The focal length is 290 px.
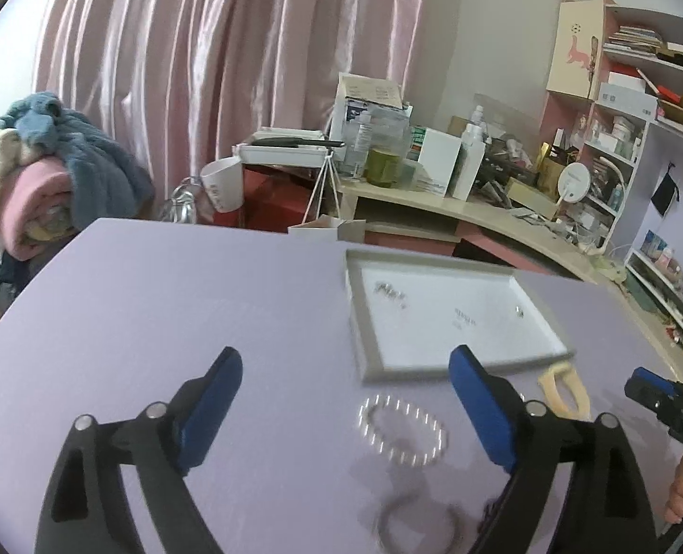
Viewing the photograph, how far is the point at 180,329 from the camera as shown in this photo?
259mm

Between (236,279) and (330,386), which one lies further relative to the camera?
(236,279)

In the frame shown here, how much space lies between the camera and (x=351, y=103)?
0.721m

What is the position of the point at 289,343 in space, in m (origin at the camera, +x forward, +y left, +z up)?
(0.275, 0.050, -0.065)

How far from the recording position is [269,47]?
0.740 metres

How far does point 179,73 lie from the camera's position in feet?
2.263

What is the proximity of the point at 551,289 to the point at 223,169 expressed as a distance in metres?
0.711

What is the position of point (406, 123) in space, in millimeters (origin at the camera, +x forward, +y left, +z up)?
(725, -183, 434)

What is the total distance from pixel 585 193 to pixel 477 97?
0.562 metres

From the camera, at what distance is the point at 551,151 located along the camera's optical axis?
949 millimetres

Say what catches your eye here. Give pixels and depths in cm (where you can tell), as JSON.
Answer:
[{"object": "pearl bracelet", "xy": [403, 437]}, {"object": "lilac table", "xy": [158, 306], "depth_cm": 27.7}]

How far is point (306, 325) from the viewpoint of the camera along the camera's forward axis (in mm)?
299

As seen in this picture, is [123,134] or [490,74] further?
[490,74]

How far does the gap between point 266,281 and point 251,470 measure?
0.225 metres

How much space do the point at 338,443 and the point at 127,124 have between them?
48.86 inches

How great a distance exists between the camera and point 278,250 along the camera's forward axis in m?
0.406

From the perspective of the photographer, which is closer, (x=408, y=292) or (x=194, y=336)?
(x=194, y=336)

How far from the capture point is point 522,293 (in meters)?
0.405
